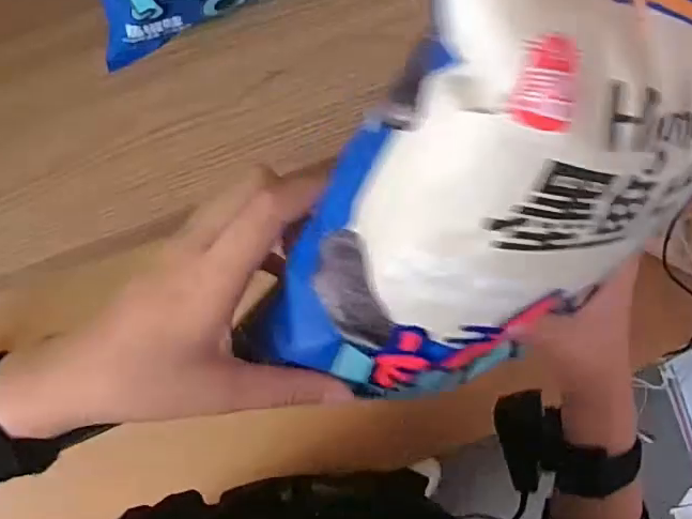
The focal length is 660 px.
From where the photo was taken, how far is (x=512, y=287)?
0.212m

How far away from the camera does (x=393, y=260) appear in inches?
8.22

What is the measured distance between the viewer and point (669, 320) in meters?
1.001

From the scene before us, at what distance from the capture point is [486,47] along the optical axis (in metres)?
0.148

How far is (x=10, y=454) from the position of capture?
0.260m

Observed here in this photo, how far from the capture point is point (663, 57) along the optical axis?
179 mm

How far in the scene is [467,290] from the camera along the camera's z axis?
8.21 inches

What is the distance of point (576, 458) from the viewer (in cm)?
37.3

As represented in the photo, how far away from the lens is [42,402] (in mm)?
252
